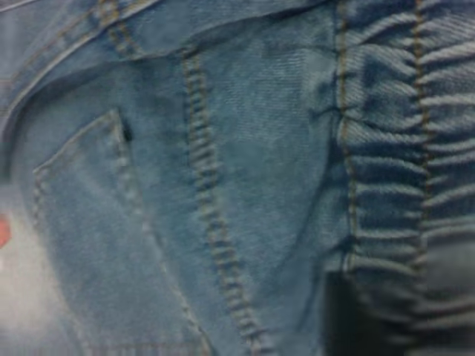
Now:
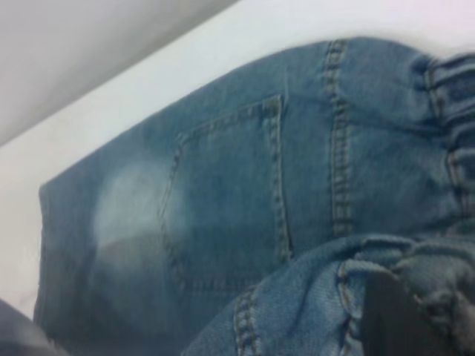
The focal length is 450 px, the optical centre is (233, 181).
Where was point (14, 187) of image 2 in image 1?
out of view
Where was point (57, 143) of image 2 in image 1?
out of view
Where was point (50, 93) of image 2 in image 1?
out of view
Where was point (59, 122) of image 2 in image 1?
out of view
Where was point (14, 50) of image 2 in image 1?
out of view
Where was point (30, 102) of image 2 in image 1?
out of view
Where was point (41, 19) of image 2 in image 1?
out of view
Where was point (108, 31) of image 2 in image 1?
out of view
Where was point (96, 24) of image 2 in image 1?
out of view
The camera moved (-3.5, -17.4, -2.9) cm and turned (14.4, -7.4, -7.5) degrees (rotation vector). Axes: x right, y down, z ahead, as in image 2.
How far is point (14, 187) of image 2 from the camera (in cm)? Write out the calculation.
In image 1: out of view, so can't triangulate
Estimated depth: about 67.4 cm
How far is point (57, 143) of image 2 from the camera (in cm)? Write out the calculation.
In image 1: out of view, so can't triangulate
Estimated depth: about 59.1 cm
